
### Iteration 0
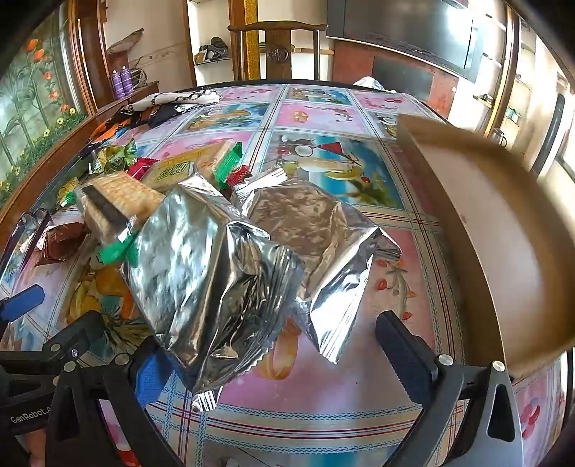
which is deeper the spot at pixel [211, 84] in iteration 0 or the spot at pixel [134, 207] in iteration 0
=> the spot at pixel [211, 84] in iteration 0
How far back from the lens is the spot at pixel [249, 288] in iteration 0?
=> 2.6 in

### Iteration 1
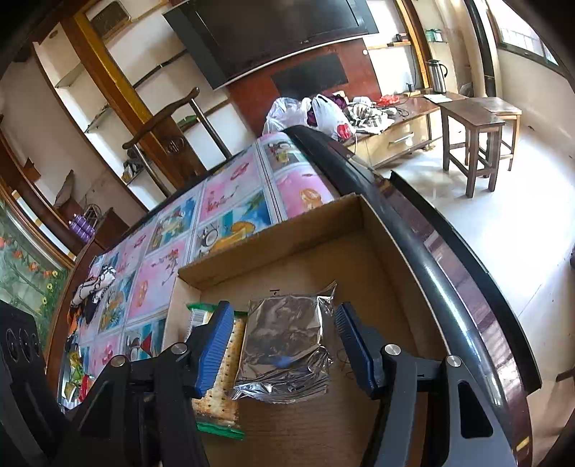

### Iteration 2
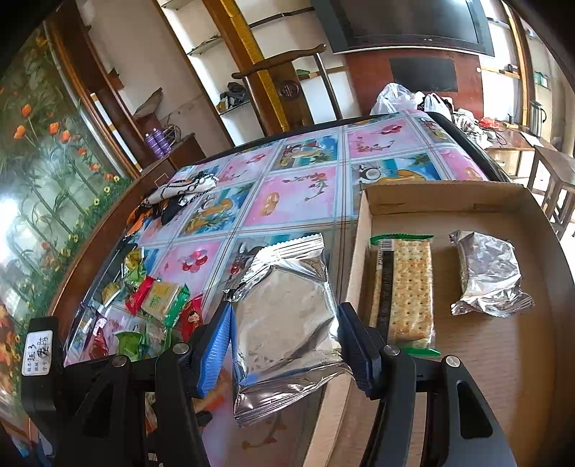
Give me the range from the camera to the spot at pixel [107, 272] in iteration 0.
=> 5.1 in
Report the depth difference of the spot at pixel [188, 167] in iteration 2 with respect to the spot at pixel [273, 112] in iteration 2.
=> -25.0 in

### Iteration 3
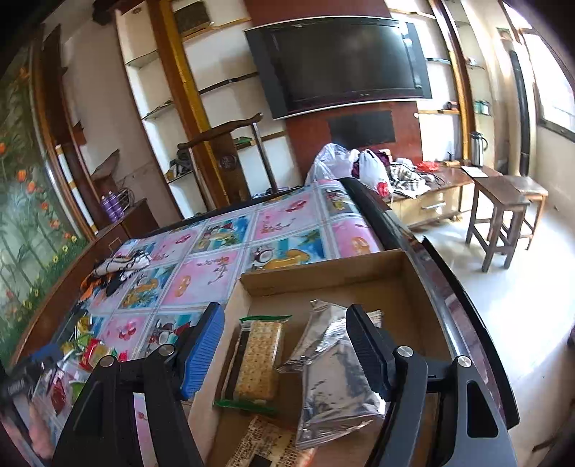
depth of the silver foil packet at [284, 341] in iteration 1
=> 5.2 in
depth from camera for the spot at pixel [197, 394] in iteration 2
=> 2.4 in
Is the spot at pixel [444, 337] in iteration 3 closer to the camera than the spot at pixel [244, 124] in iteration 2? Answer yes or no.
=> yes
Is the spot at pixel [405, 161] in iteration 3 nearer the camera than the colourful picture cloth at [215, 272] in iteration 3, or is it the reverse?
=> the colourful picture cloth at [215, 272] in iteration 3
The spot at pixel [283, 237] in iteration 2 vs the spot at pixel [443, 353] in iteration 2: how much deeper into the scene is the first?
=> 6.0 in
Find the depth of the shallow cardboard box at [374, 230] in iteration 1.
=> 6.5 in
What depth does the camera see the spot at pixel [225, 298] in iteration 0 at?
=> 2.6 in
